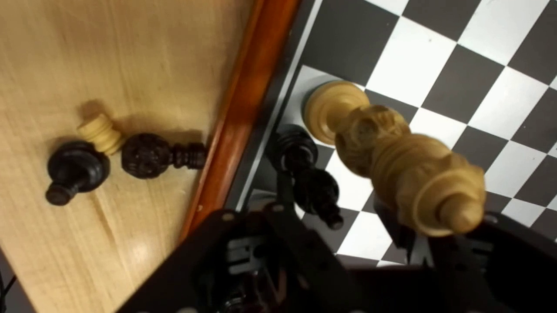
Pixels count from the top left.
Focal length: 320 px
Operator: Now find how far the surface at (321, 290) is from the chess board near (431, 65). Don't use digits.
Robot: six inches
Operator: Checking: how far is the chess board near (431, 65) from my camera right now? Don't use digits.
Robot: seven inches
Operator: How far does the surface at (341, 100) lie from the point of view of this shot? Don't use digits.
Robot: seven inches
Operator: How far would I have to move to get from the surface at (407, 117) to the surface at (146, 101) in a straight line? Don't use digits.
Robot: six inches
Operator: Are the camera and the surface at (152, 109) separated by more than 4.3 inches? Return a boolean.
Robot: true
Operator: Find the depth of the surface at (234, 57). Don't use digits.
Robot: seven inches
